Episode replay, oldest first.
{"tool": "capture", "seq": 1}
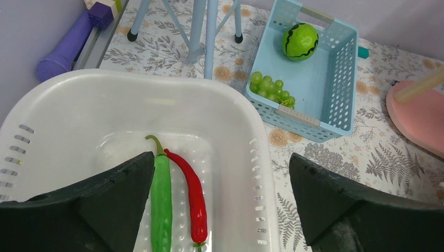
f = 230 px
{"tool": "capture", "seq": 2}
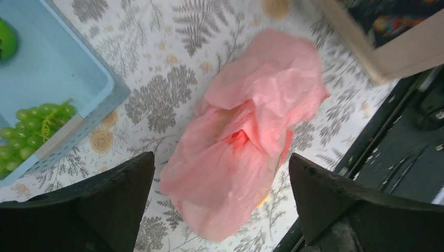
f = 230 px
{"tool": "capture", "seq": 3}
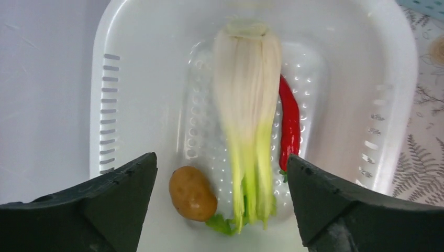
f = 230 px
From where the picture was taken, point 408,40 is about 159 millimeters away.
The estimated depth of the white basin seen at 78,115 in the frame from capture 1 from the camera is 302 millimeters.
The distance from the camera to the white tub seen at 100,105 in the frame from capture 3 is 241 millimeters.
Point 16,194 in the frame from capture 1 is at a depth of 228 millimeters.
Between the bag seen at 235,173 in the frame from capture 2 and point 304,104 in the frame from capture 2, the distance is 99 millimeters.
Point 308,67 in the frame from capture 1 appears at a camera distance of 553 millimeters.
